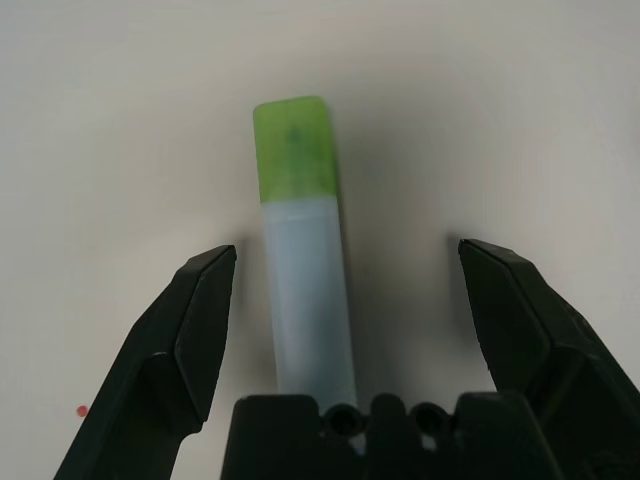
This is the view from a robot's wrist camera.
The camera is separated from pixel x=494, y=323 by 101 mm.
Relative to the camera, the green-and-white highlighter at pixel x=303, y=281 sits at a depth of 127 mm.
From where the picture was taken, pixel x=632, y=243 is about 119 mm away.
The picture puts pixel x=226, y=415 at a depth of 134 mm.
